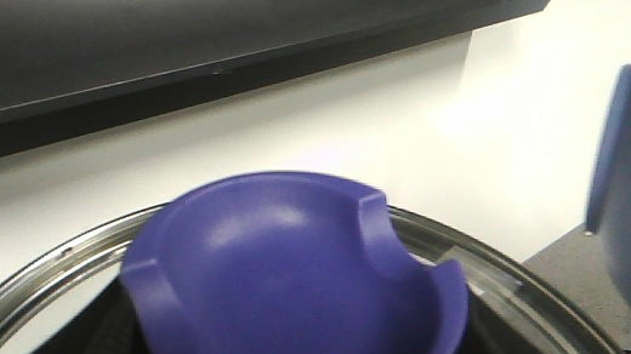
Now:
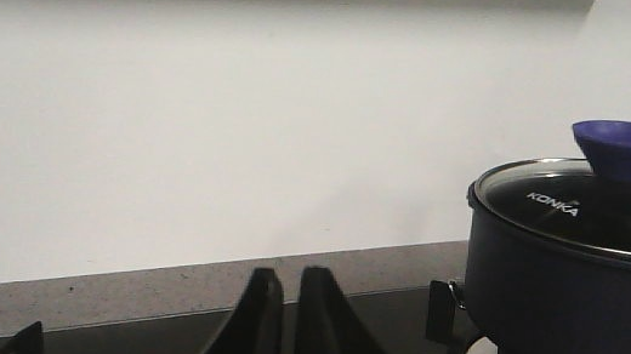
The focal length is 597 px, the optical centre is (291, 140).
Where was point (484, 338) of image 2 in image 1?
out of view
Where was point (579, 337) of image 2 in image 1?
out of view
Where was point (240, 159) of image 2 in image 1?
out of view
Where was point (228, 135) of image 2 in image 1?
out of view
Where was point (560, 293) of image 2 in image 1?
out of view
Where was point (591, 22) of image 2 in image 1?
[469, 71]
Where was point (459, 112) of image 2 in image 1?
hidden
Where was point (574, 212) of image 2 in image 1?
out of view
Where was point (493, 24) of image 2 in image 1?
[374, 107]
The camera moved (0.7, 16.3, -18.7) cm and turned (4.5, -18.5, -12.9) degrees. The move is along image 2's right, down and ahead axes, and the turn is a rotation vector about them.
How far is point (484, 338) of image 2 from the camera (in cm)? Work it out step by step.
Match in image 1: out of view, so can't triangulate
Estimated depth ≈ 45.9 cm
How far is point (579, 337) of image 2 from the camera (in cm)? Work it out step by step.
Match in image 1: out of view, so can't triangulate
Estimated depth ≈ 32.7 cm
